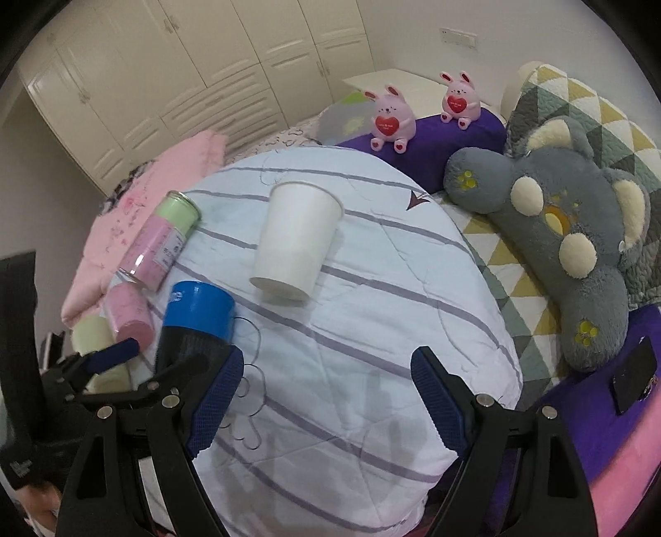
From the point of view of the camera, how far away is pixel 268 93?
4.596 feet

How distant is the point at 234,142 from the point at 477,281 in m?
1.948

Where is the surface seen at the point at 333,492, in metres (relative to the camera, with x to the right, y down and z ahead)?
(0.006, 0.150, 0.138)

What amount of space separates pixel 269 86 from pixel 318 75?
362 millimetres

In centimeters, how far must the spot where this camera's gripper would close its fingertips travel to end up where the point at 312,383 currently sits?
7.0

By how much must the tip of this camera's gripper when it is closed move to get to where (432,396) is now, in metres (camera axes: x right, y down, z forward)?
(0.042, 0.009, -0.040)

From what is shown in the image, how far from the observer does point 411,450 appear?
0.142 meters

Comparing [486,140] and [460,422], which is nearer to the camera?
[460,422]

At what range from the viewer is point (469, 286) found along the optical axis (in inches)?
7.57

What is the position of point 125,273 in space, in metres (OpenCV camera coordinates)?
(-0.257, -0.013, 0.253)

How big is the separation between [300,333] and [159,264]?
0.213 m

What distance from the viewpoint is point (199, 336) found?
0.176 m

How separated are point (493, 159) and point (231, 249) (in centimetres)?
62.0

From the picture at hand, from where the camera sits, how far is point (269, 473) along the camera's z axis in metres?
0.155

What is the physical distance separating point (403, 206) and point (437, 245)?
5.9cm

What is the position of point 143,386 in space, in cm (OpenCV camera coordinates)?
(-9.4, 5.4, 9.9)

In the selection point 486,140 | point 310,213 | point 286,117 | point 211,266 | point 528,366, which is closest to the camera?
point 310,213

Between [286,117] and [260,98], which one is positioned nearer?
[260,98]

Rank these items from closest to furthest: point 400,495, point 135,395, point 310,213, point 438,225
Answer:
point 135,395
point 400,495
point 310,213
point 438,225

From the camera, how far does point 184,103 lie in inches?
48.49

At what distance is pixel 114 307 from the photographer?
0.739 feet

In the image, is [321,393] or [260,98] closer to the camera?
[321,393]

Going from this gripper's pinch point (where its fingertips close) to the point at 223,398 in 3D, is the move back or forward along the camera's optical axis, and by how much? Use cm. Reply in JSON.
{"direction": "back", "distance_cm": 4.0}

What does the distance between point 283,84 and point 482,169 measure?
1.583 metres

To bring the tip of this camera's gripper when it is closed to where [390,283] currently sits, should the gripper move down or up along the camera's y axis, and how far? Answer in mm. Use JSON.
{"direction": "up", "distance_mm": 37}

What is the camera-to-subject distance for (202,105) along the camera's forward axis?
1.299m

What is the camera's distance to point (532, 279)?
466 millimetres
